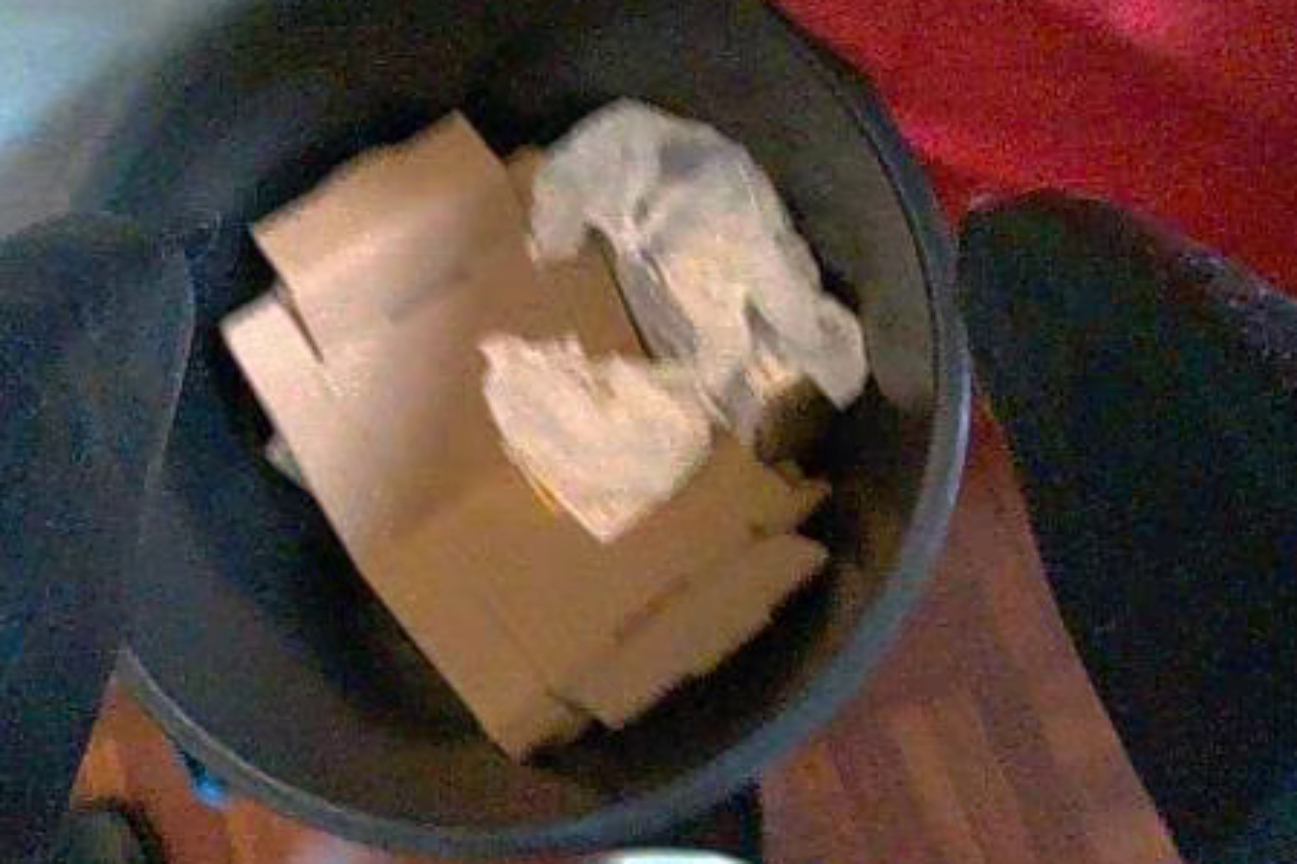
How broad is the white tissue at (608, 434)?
3.7 inches or so.
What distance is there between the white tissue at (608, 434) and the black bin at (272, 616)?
~6.2 inches
